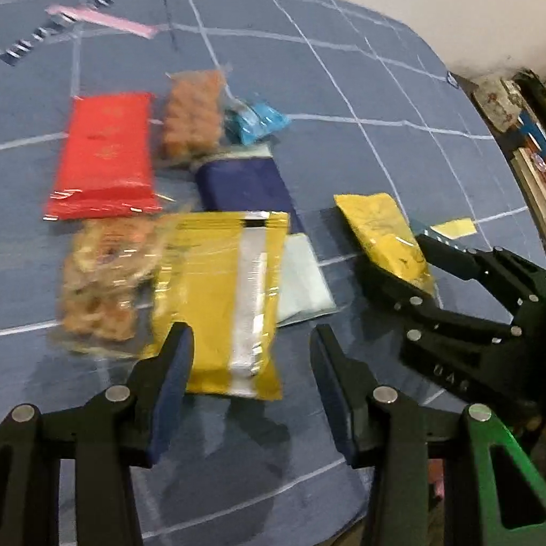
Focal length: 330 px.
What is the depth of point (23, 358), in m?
0.14
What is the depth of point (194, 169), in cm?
20.7
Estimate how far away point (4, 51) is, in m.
0.20
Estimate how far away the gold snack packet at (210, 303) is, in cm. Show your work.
Real span ≈ 6.0 cm
Edge pixels: (154, 301), (276, 306)
Span in the image = sqrt((276 - 154)^2 + (306 - 301)^2) = 122 px
Depth = focal length * real span / span in the image = 330 * 6.0 / 122 = 16.2 cm
